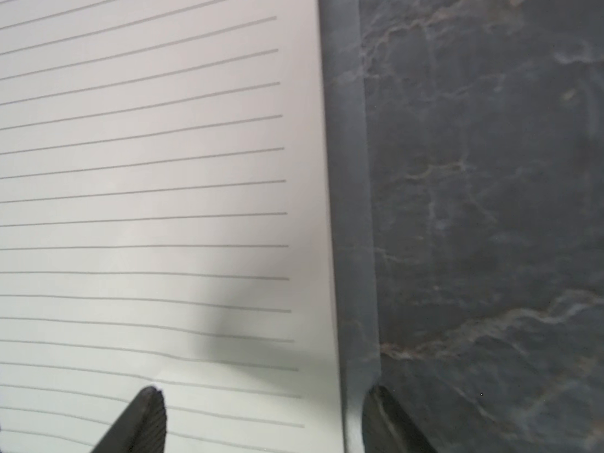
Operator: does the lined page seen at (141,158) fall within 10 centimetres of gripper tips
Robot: yes
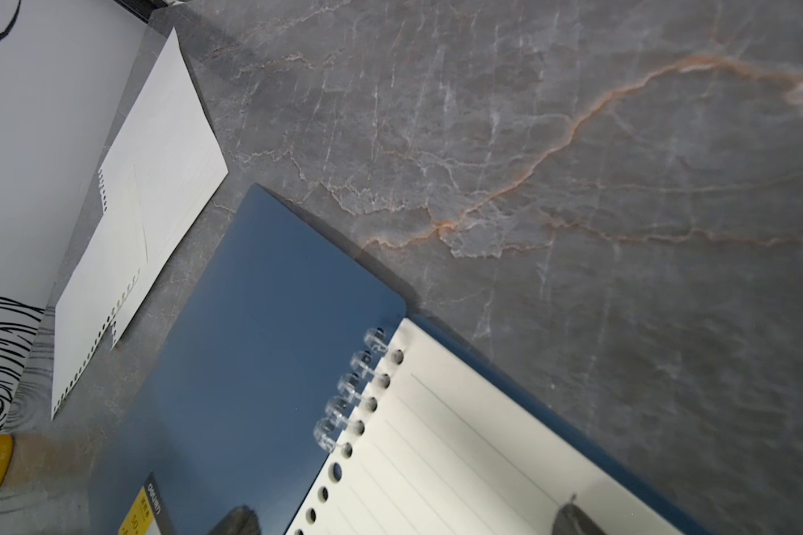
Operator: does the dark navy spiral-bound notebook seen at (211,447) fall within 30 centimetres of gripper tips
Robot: yes
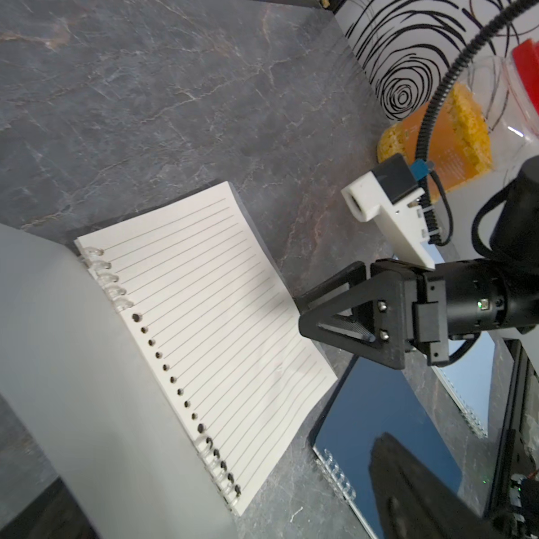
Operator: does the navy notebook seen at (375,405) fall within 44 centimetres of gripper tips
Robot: yes
